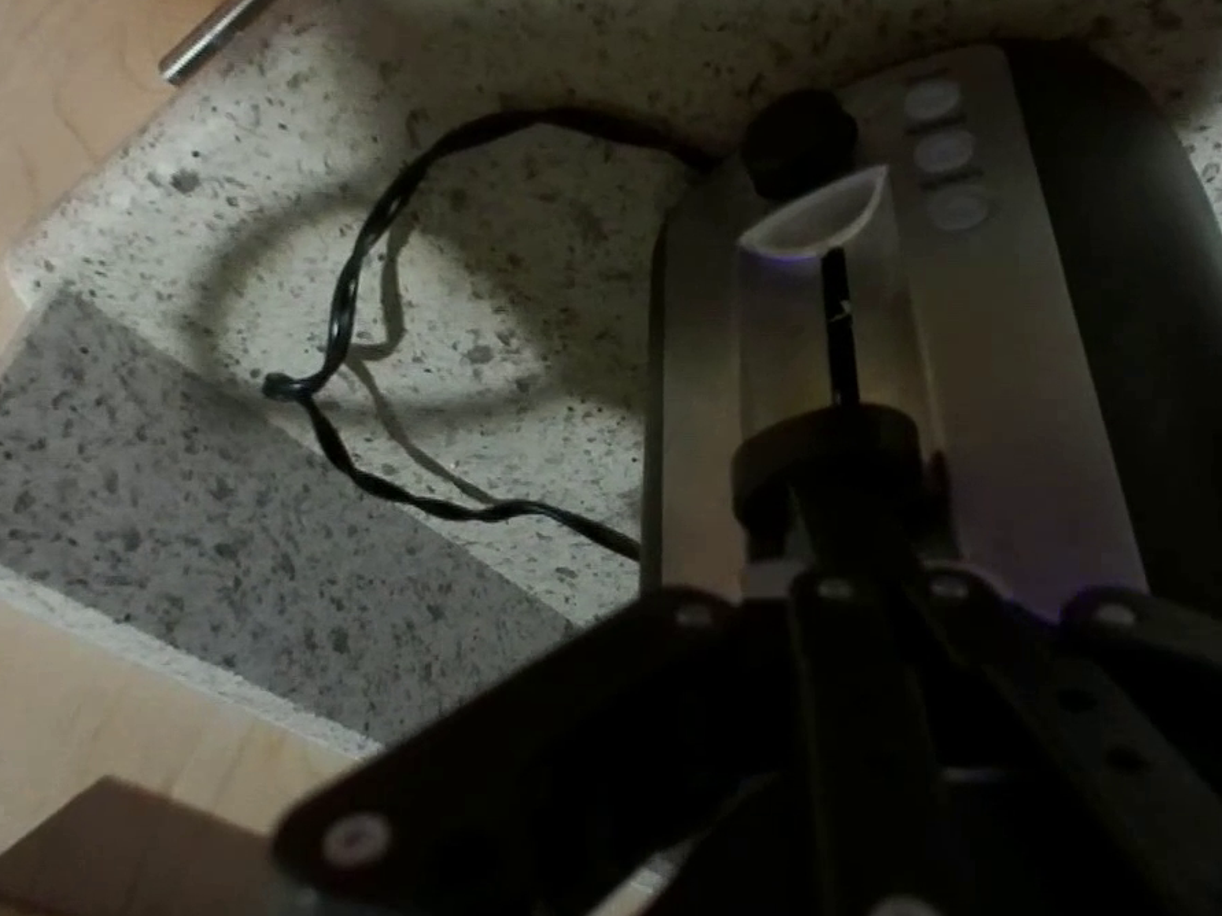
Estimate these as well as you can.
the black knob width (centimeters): 2.8
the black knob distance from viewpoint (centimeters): 24.5
